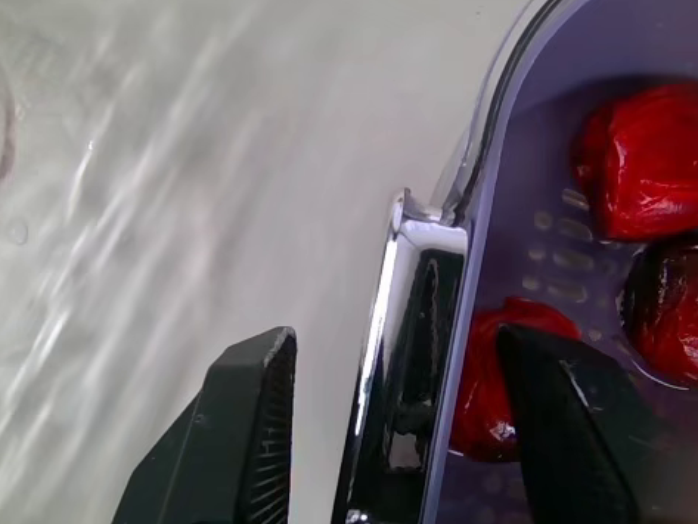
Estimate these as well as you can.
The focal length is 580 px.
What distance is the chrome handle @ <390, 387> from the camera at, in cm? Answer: Depth: 7.6 cm.
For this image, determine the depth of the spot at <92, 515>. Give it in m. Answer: Close to 0.142 m.
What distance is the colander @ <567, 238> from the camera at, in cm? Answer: Approximately 12.3 cm.
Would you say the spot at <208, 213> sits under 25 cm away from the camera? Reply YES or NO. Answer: YES.
